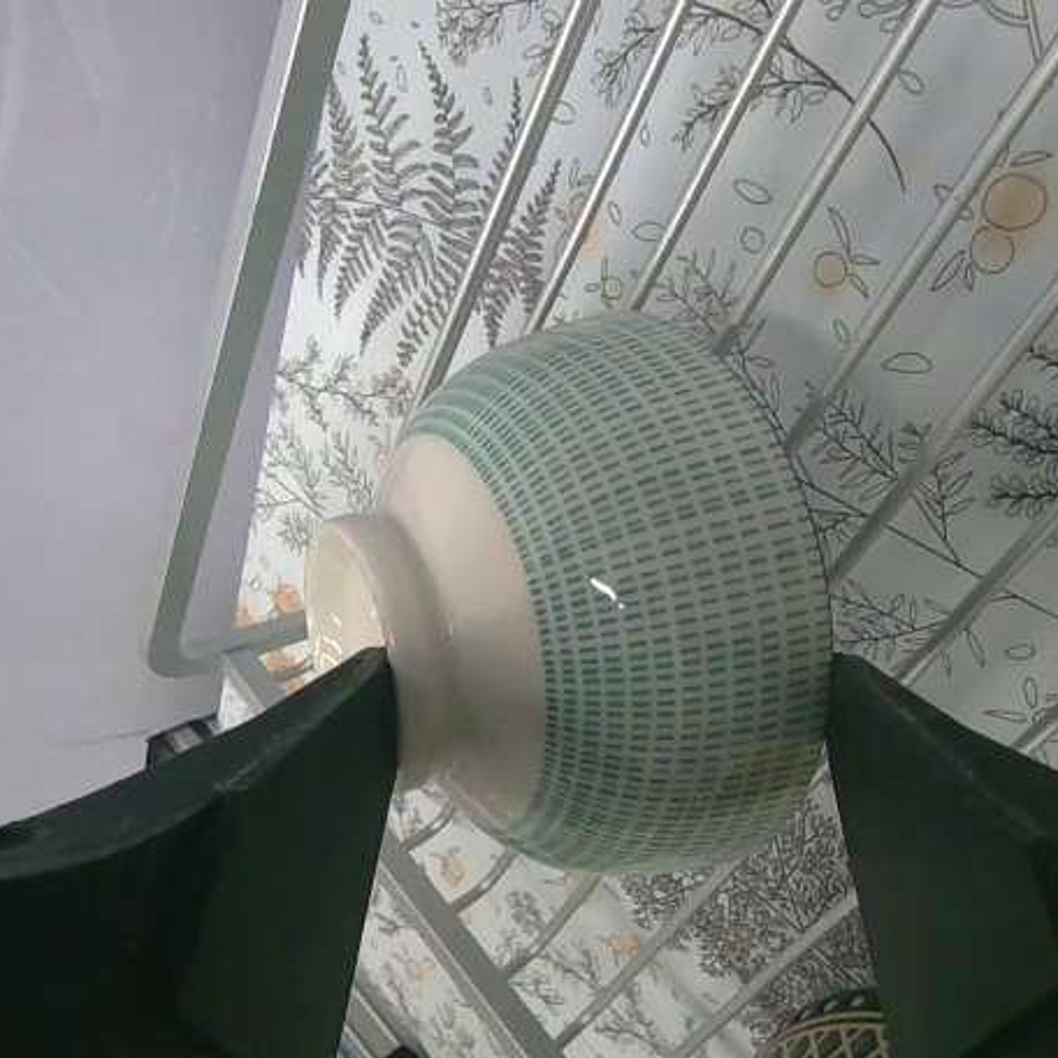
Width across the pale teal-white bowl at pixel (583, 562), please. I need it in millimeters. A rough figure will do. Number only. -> 75
